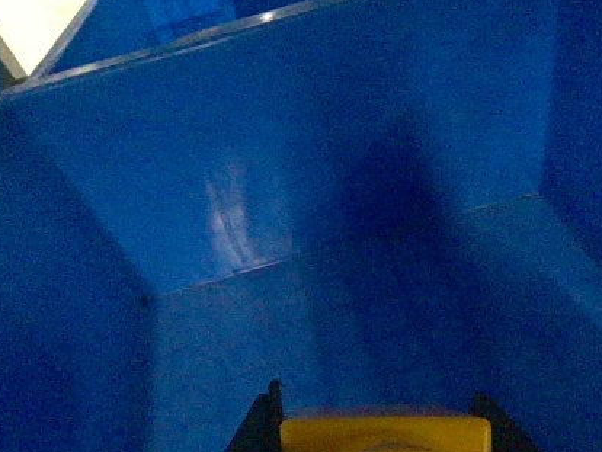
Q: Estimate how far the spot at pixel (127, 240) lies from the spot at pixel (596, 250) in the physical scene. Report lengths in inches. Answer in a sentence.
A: Measured in 3D, the distance from the spot at pixel (596, 250) to the spot at pixel (127, 240) is 12.2 inches.
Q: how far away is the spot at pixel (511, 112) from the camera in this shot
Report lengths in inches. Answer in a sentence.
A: The image puts the spot at pixel (511, 112) at a depth of 15.3 inches.
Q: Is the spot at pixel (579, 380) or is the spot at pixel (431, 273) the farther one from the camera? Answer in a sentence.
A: Of the spot at pixel (579, 380) and the spot at pixel (431, 273), the more distant from the viewpoint is the spot at pixel (431, 273).
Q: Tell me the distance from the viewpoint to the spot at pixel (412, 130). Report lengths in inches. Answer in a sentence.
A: The spot at pixel (412, 130) has a depth from the camera of 15.4 inches.
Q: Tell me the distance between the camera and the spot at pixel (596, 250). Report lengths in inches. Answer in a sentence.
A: From where the picture was taken, the spot at pixel (596, 250) is about 14.3 inches away.
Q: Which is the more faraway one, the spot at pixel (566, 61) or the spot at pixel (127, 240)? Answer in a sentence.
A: Between the spot at pixel (566, 61) and the spot at pixel (127, 240), the one lying at greater depth is the spot at pixel (127, 240).
